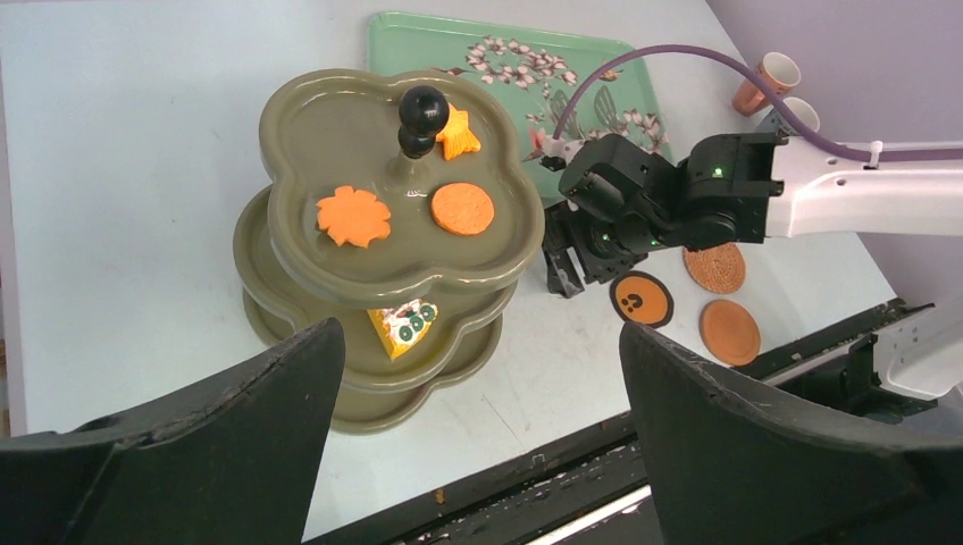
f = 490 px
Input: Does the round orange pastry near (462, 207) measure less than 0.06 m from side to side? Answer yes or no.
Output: yes
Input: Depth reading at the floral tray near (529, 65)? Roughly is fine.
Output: 0.76 m
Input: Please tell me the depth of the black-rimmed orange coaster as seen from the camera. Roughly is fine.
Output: 0.64 m
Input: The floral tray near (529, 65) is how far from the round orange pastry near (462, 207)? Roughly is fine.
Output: 0.51 m
